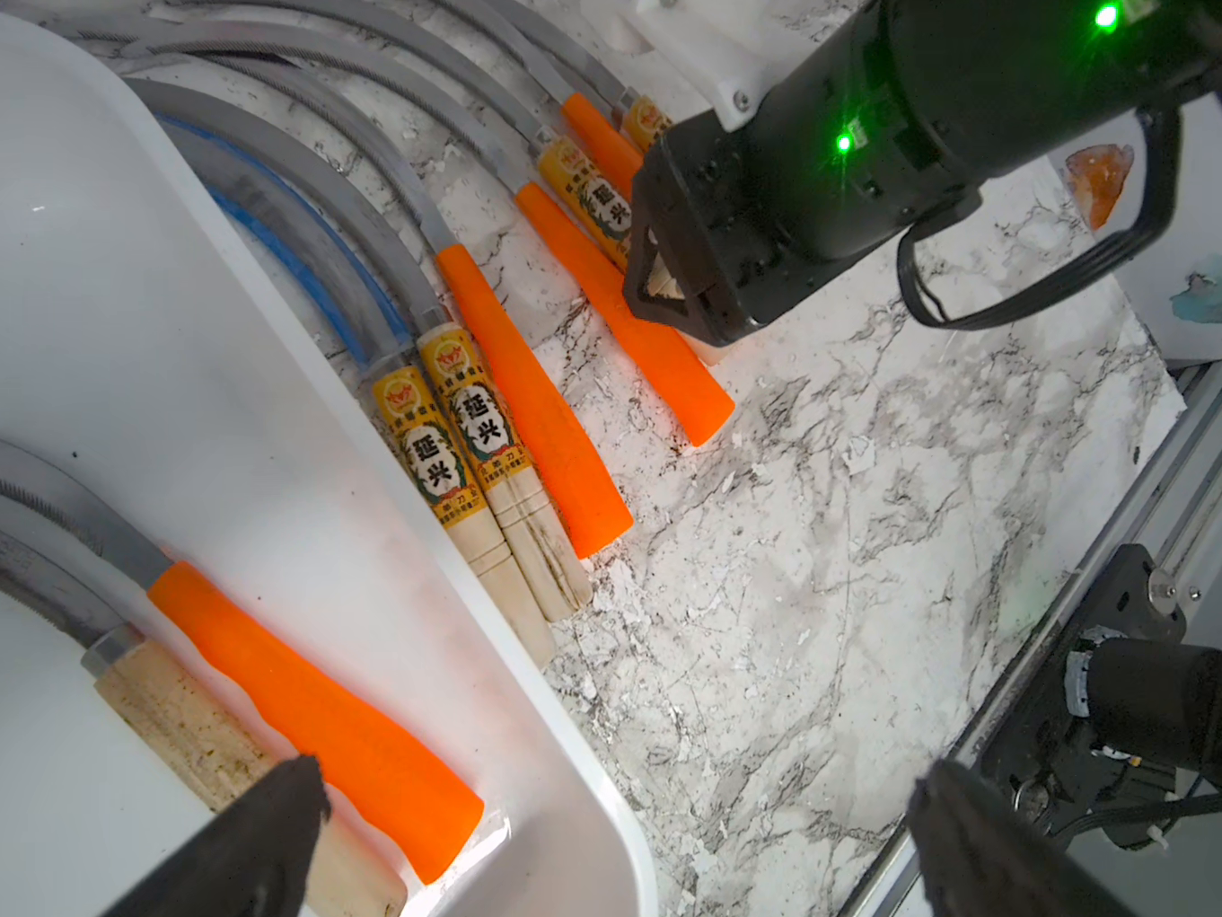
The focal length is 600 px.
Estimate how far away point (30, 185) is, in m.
0.227
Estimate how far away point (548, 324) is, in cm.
29.6
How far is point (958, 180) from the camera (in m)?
0.150
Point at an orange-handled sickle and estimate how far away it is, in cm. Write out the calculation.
Pixel: (398, 782)
Endpoints: (176, 563), (460, 849)
Span in pixels = √((460 - 176)² + (849 - 563)²) = 403 px
True span ≈ 14.8 cm
Depth = focal length · true span / span in pixels = 600 · 14.8 / 403 = 22.0 cm
